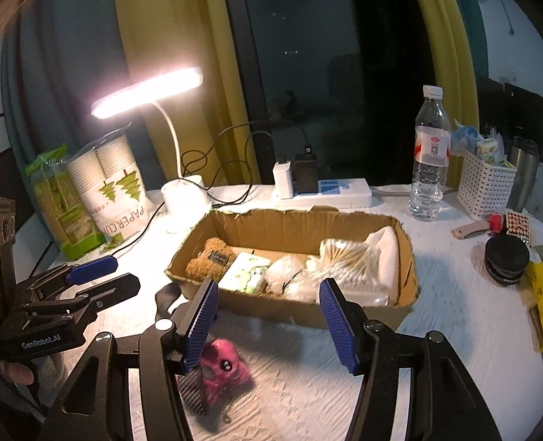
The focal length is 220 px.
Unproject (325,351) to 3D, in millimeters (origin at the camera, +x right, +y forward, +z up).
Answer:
(56, 192, -133)

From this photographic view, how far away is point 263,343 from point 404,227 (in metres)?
0.282

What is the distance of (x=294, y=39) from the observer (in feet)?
1.860

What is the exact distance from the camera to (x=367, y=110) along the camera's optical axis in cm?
68.7

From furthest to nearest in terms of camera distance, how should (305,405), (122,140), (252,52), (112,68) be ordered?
1. (252,52)
2. (112,68)
3. (122,140)
4. (305,405)

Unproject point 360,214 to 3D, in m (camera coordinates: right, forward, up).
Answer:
(0.109, 0.254, 0.008)

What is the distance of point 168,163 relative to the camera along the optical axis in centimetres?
56.4

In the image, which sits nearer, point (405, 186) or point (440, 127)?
point (440, 127)

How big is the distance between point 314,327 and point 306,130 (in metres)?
0.702

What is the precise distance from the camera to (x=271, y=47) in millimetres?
582

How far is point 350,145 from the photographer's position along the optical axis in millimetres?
768

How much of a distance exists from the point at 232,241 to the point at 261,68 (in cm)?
62.7

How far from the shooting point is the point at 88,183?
0.318 m

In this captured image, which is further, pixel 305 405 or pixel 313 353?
pixel 313 353

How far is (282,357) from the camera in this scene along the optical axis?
0.637 feet

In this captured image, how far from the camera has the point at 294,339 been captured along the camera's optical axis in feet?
0.684

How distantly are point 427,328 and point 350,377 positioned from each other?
0.341 feet

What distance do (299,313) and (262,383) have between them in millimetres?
83

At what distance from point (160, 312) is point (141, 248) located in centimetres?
22.2

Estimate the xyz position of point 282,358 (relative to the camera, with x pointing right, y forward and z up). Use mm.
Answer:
(11, 192, -141)

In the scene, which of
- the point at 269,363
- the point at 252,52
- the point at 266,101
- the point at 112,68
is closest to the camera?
the point at 269,363

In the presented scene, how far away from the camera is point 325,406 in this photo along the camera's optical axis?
0.466 feet

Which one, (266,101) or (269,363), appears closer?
(269,363)
